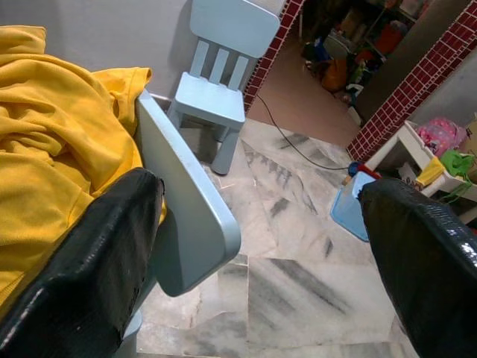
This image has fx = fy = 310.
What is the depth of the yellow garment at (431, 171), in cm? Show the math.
Actual span ≈ 13.1 cm
Endpoints: (422, 184), (440, 161)
Span in pixels = √((440 − 422)² + (184 − 161)²) = 29 px
Depth = focal length × actual span ÷ span in pixels = 310 × 13.1 ÷ 29 = 140.0 cm
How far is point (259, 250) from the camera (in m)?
1.15
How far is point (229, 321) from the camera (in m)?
0.94
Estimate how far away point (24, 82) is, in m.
0.33
